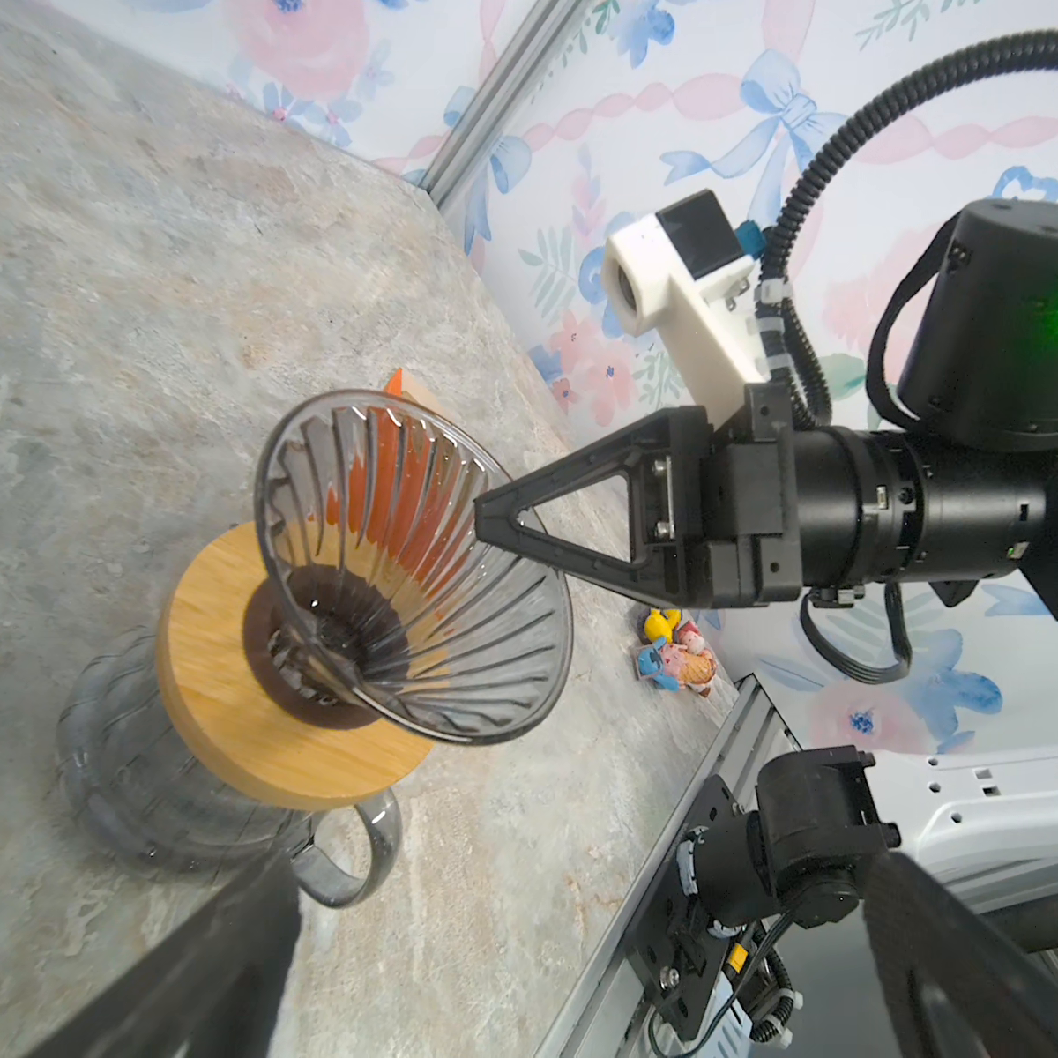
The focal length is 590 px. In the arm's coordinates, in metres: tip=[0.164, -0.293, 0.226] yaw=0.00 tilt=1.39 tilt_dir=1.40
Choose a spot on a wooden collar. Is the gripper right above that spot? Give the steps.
Wooden collar: pixel (234, 697)
Where the gripper would land: below the image
Gap right in the image ≈ -0.041 m
Gap up in the image ≈ 0.070 m
Image right, in the arm's axes = (cos(yaw), sin(yaw)) = (cos(0.00), sin(0.00)) = (1.000, 0.000)
Image up, in the arm's axes = (-sin(yaw), cos(yaw)) = (0.000, 1.000)
Move = gap right * image right + gap up * image up = -0.041 * (1.000, 0.000) + 0.070 * (0.000, 1.000) = (-0.041, 0.070) m
New position = tip + move = (0.164, -0.293) + (-0.041, 0.070) = (0.123, -0.223) m
Distance to move = sqrt((-0.041)^2 + 0.070^2) = 0.081 m
Lined up (within 0.02 m)? 0.081 >= 0.02, so no
